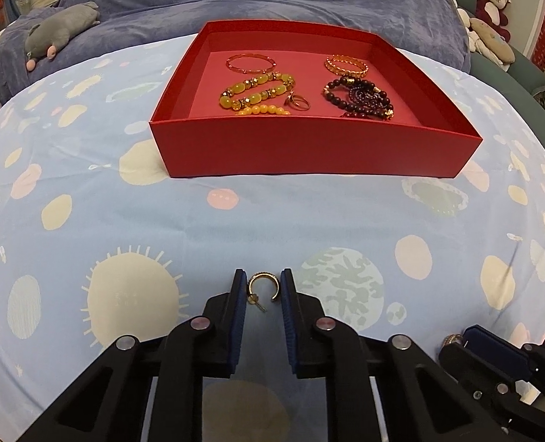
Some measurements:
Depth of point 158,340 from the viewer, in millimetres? Depth: 74 mm.
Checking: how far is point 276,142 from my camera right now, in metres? About 0.140 m.
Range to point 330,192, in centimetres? Its depth is about 16.0 cm.
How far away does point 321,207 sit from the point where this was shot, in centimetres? Somewhere near 15.4 cm.
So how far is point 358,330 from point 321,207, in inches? That's roughly 3.1 in.
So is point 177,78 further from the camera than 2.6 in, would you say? Yes
